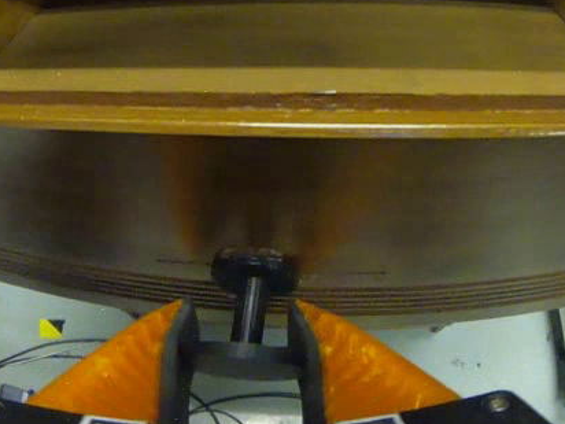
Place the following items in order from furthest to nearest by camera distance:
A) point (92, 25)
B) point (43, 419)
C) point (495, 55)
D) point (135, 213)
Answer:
point (92, 25)
point (495, 55)
point (135, 213)
point (43, 419)

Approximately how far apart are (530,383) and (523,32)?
2.176 feet

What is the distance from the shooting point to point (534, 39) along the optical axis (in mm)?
276

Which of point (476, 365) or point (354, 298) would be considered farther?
point (476, 365)

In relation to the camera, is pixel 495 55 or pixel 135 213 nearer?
pixel 135 213

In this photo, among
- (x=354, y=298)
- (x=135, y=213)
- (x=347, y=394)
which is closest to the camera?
(x=347, y=394)

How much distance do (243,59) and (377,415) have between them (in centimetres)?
24.4

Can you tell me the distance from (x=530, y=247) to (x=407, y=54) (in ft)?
0.610

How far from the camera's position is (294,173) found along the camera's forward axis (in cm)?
10.6

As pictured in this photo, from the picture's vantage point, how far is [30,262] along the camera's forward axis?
0.157m

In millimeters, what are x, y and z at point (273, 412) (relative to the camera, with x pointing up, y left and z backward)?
(-376, 5, -659)

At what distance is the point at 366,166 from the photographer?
10.4cm

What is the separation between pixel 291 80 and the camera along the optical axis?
0.251m

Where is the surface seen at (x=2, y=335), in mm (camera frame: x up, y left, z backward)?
(-313, 527, -732)

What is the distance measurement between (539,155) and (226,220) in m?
0.085

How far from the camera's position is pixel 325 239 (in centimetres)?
12.9

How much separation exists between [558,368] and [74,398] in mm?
824

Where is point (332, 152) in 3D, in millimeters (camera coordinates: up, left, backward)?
(15, -11, -100)

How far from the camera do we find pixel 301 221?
0.400 feet

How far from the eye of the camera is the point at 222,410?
66.1cm

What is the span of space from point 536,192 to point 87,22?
13.34 inches

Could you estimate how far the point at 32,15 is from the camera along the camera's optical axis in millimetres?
312

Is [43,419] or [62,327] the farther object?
[62,327]
